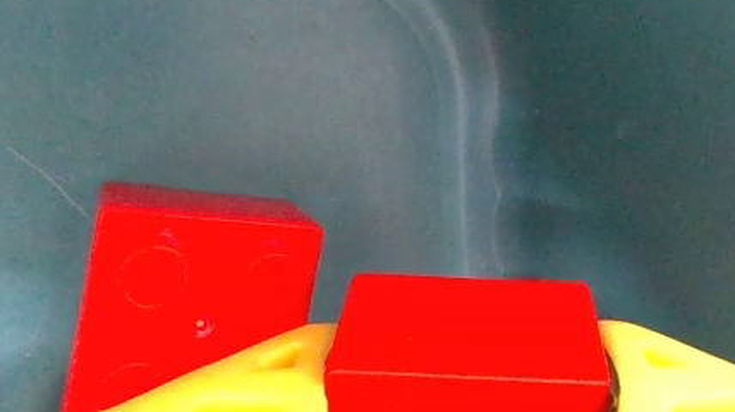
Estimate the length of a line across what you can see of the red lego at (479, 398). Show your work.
Physical span ≈ 2.9 cm
Edges: (328, 398), (612, 398)
Span in pixels = 612 - 328 = 284 px
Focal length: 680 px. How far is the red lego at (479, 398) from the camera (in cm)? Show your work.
Depth = focal length * physical span / span in pixels = 680 * 2.9 / 284 = 6.9 cm
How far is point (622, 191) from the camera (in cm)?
11.3
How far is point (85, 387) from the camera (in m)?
0.090
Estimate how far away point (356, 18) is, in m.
0.122
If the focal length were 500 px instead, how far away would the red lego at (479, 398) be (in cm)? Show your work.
Depth = focal length * physical span / span in pixels = 500 * 2.9 / 284 = 5.1 cm
